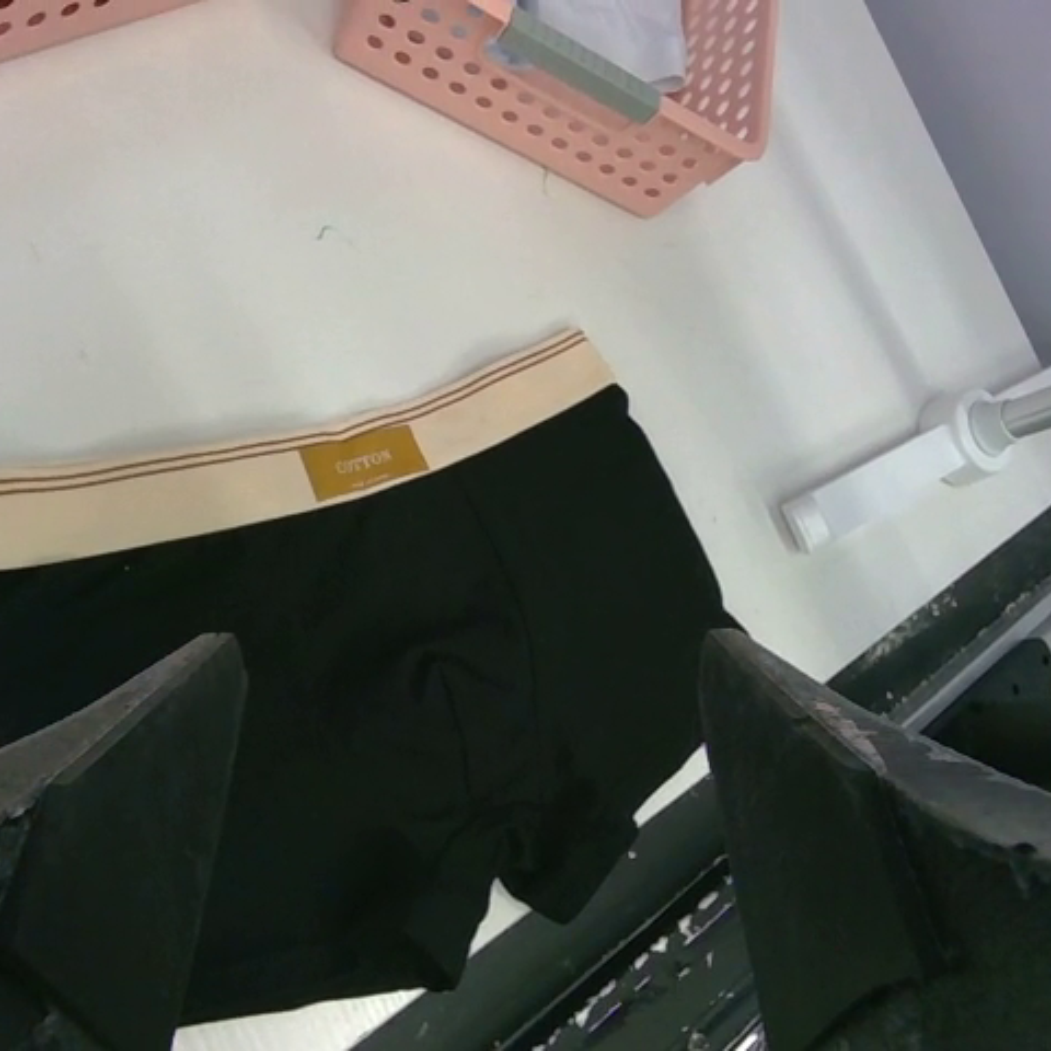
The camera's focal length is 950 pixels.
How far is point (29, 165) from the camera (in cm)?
37.0
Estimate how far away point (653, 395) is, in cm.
49.6
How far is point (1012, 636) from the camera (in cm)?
59.3
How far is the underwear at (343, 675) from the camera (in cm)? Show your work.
True size ≈ 22.0 cm
Endpoints: (286, 436), (417, 984)
Apparent size = sqrt((417 - 286)^2 + (984 - 436)^2) = 563 px
Depth = focal length * true size / apparent size = 950 * 22.0 / 563 = 37.1 cm
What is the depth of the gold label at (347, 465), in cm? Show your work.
True size ≈ 5.1 cm
Endpoints: (309, 476), (417, 445)
Apparent size = sqrt((417 - 309)^2 + (476 - 445)^2) = 112 px
Depth = focal length * true size / apparent size = 950 * 5.1 / 112 = 43.3 cm
